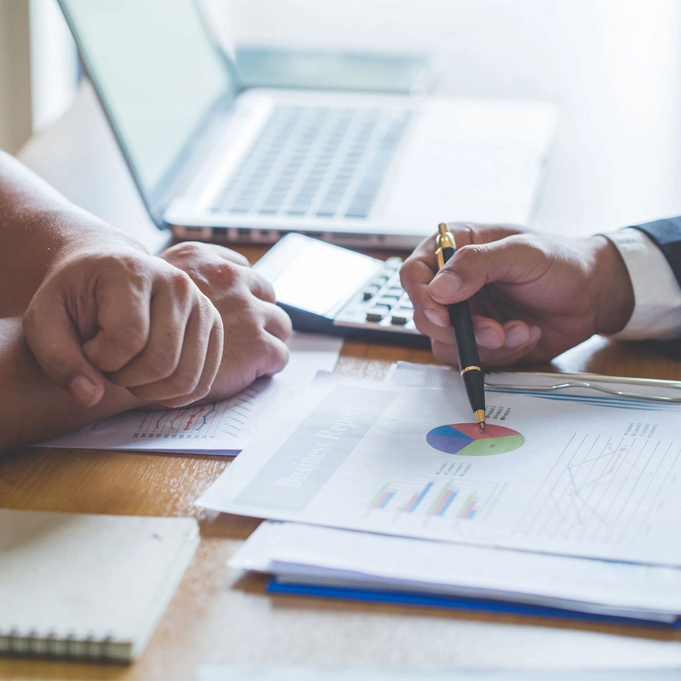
The gold pen clip at <443, 243> and the calculator at <340, 290> are 10.2 centimetres apart.
The distance between the lens and the black pen at <463, 333> is 74.8 centimetres.
Between the calculator at <340, 290> and the spot at <527, 146>, the object deeper in the scene is the spot at <527, 146>.
The estimated distance from the black pen at <463, 333> to the laptop keyboard at <316, 163> is 37.3 centimetres.
